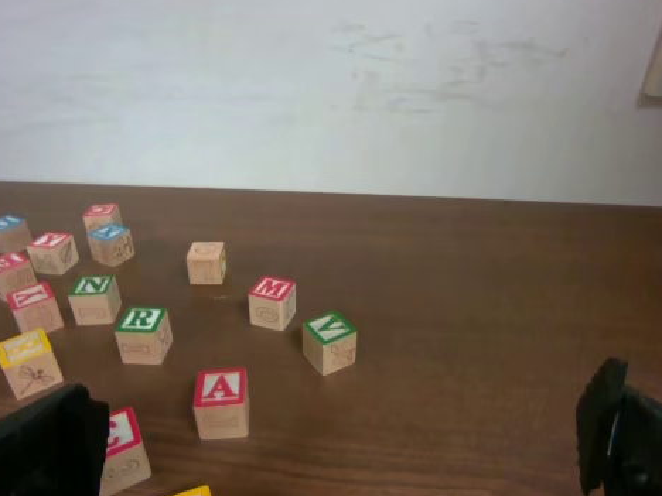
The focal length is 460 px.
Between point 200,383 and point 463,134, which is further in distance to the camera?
point 463,134

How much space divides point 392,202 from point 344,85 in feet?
0.523

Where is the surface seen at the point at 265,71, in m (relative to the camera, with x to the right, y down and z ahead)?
(-0.080, -0.214, 0.552)

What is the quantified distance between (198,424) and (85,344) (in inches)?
5.64

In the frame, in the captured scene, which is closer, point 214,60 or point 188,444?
point 188,444

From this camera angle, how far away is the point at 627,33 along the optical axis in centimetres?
50.9

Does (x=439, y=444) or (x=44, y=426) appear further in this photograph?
(x=439, y=444)

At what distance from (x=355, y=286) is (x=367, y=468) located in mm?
189

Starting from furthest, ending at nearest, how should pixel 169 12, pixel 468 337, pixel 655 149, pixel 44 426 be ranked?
pixel 655 149, pixel 169 12, pixel 468 337, pixel 44 426

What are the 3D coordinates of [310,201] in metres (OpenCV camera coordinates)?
(-0.028, -0.061, 0.603)

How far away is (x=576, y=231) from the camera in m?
0.545

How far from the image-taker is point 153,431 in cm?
28.9

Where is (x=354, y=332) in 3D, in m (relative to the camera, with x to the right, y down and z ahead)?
(0.016, 0.061, 0.331)

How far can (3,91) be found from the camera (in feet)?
1.906

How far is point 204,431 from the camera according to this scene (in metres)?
0.282

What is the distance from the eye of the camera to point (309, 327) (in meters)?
0.334

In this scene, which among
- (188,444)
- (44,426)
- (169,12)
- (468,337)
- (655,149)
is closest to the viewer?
(44,426)

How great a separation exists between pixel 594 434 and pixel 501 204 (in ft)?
1.812

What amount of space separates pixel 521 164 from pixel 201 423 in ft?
1.631

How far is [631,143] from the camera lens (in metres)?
0.568

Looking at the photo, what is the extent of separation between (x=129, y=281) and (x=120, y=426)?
20.5cm

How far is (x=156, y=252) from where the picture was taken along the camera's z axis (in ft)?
1.583

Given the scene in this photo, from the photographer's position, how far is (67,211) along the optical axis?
22.18 inches
